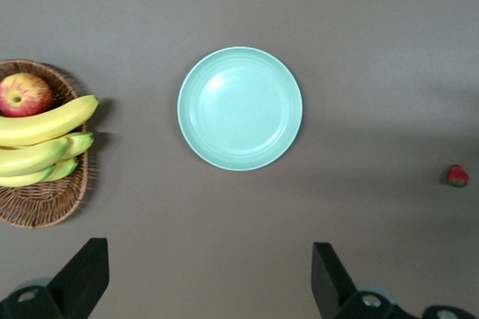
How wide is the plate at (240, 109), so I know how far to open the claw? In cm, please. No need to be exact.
20 centimeters.
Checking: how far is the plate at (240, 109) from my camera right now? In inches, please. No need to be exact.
23 inches.
